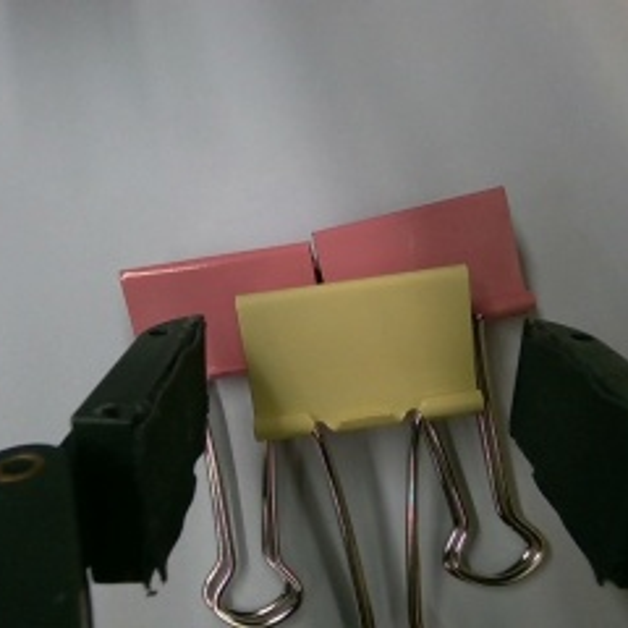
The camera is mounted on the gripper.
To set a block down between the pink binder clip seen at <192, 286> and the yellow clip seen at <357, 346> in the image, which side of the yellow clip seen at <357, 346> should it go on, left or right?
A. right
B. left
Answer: B
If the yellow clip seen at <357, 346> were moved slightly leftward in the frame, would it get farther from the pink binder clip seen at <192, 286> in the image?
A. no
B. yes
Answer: A
